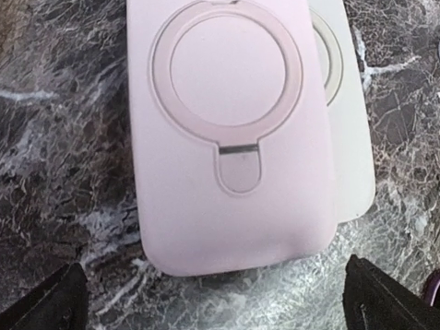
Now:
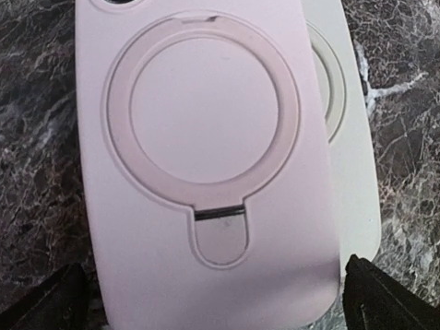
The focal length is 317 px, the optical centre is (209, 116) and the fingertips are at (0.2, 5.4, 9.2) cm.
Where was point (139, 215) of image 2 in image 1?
[175, 148]
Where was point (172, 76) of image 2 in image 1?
[204, 44]
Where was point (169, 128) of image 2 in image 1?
[200, 83]
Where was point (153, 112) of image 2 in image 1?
[188, 71]
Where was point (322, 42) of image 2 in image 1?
[323, 25]
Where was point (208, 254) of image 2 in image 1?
[229, 183]
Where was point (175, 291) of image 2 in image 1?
[201, 213]
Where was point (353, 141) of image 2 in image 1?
[349, 107]
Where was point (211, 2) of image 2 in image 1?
out of view
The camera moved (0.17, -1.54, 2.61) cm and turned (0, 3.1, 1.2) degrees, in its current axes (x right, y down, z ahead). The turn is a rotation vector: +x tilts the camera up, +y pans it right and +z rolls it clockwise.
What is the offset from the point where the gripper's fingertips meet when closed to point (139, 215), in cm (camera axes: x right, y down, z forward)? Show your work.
In image 1: (175, 148)
Lens distortion: small
With the camera's turn undone = (175, 148) rotated by (0, -3.1, -1.2) degrees = (158, 149)
Shift in y = 149 - 215 = -66 px
Pixels from centre = 149 - 116 = 33 px
Depth = (focal length · move down - pixels from centre · move ahead) / shift = (317 · (-1.54) - 33 · 2.61) / (-66) = (-488.18 - 86.13) / (-66) = -574.31 / (-66) = 8.7 cm
Right of the camera = (x - centre x) · depth / focal length = (139 - 209) · 8.7 / 317 = -1.9 cm
Down from the camera = (y - centre y) · depth / focal length = (215 - 116) · 8.7 / 317 = 2.7 cm
From the fingertips = (right, down, depth) - fingertips = (-1.9, 2.7, 8.7) - (0.2, 5.4, 9.2) = (-2.1, -2.7, -0.5) cm
Is that point where the fingertips would close? no
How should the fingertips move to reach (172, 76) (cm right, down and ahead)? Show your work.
In image 1: (204, 44)
Lens distortion: small
With the camera's turn undone = (204, 44) rotated by (0, -3.1, -1.2) degrees = (185, 44)
Shift in y = 44 - 76 = -32 px
Pixels from centre = 44 - 116 = -72 px
Depth = (focal length · move down - pixels from centre · move ahead) / shift = (317 · (-1.54) - (-72) · 2.61) / (-32) = (-488.18 - (-187.92)) / (-32) = -300.26 / (-32) = 9.4 cm
Right of the camera = (x - centre x) · depth / focal length = (172 - 209) · 9.4 / 317 = -1.1 cm
Down from the camera = (y - centre y) · depth / focal length = (76 - 116) · 9.4 / 317 = -1.2 cm
From the fingertips = (right, down, depth) - fingertips = (-1.1, -1.2, 9.4) - (0.2, 5.4, 9.2) = (-1.3, -6.6, 0.2) cm
Is that point where the fingertips would close? no
